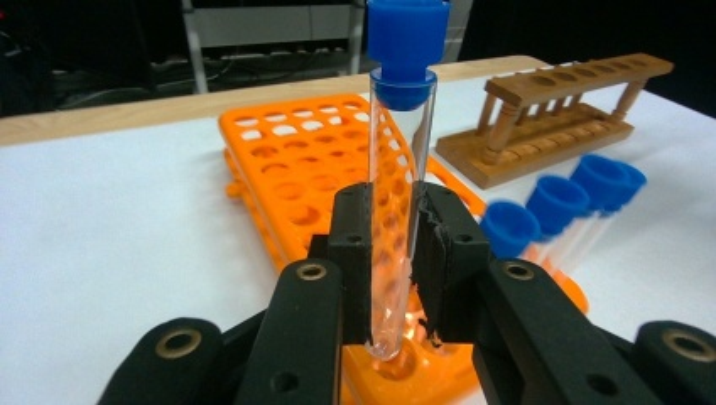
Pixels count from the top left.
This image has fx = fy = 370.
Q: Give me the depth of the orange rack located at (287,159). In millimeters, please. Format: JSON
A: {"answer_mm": 240}
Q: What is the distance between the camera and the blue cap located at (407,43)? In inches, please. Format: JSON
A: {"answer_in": 2.4}
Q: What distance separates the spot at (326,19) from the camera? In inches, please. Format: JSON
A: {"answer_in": 67.9}
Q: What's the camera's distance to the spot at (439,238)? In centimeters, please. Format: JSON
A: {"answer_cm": 7.9}
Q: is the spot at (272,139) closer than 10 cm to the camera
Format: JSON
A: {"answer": false}
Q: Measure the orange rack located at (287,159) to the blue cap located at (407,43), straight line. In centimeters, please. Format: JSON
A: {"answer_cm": 18.7}
